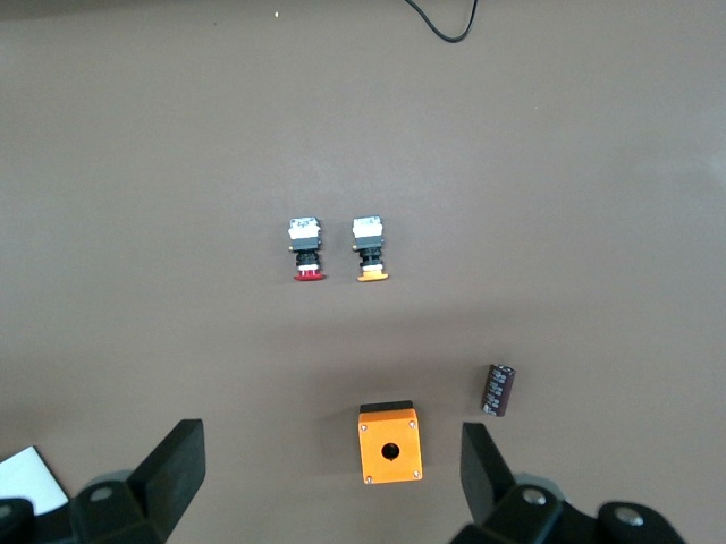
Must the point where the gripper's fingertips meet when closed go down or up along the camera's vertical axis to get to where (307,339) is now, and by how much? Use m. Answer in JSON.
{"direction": "down", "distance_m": 0.027}

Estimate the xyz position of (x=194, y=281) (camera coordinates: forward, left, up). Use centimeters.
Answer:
(58.0, 22.7, -1.0)

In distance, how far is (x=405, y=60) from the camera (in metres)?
0.555

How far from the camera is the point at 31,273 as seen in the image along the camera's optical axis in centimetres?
58.3

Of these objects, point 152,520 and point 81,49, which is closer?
point 152,520

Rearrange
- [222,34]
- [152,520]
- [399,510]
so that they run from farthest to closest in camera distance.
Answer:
[399,510] → [222,34] → [152,520]

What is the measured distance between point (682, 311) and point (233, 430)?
62.0 cm

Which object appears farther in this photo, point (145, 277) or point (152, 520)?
point (145, 277)

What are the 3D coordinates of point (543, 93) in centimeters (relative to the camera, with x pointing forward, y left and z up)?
(55.5, -22.7, 23.0)

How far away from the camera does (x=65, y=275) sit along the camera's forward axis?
582 millimetres

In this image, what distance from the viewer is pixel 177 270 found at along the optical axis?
1.900 feet

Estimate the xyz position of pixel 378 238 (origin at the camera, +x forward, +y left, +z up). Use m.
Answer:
(0.545, -0.015, 0.044)

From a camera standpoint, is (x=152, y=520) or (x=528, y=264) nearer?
(x=152, y=520)

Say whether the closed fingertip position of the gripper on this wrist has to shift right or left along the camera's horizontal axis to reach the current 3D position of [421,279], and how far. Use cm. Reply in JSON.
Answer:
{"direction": "right", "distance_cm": 8.3}

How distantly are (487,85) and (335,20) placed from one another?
0.210m

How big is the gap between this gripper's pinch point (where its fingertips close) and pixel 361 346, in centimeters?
42.1

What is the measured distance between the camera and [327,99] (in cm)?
56.0

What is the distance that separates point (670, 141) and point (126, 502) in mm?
676

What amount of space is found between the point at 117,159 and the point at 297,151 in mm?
237

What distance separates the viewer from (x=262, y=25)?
554mm

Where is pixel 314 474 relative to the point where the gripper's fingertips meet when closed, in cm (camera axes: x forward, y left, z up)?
(43.4, 5.9, -21.5)

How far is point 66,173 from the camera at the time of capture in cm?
57.2

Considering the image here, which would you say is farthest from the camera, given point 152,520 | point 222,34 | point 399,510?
point 399,510

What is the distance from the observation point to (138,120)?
56.5 cm

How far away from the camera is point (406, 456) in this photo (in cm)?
53.0

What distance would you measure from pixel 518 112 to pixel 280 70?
0.309 m

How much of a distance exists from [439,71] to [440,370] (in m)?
0.386
